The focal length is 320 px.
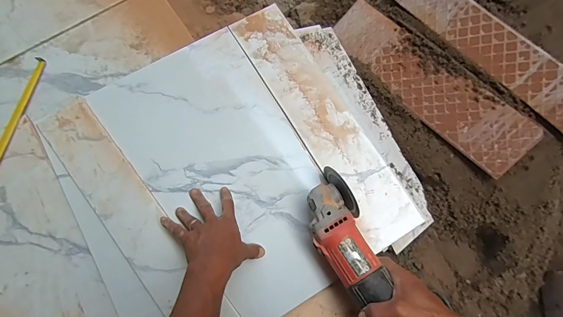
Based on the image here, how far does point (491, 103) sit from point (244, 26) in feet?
1.73

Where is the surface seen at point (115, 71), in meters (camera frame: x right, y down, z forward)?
(-0.329, -0.171, 0.639)

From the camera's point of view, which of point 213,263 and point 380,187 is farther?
point 380,187

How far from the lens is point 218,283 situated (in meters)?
0.38

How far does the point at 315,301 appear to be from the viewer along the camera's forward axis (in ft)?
1.69

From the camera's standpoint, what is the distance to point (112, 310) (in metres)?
0.51

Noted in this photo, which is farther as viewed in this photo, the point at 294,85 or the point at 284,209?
the point at 294,85

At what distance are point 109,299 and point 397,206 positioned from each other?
496 mm

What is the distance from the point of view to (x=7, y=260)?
1.745 ft

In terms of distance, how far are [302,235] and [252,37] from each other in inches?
15.23

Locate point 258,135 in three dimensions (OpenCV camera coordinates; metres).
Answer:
(-0.041, -0.040, 0.574)

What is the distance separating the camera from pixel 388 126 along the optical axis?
2.422ft

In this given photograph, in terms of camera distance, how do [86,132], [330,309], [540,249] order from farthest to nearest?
[540,249]
[86,132]
[330,309]

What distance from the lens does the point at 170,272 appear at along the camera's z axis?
20.00 inches

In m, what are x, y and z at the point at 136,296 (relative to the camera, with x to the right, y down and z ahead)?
(-0.228, 0.216, 0.502)

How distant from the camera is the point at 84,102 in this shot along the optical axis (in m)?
0.58

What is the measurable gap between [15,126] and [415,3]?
0.87 meters

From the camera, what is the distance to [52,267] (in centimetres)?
53.1

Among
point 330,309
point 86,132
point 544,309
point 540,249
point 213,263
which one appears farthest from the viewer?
point 544,309

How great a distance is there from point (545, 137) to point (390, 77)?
32.1cm

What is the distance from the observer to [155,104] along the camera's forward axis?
58.9 cm

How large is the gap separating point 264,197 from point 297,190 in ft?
0.18
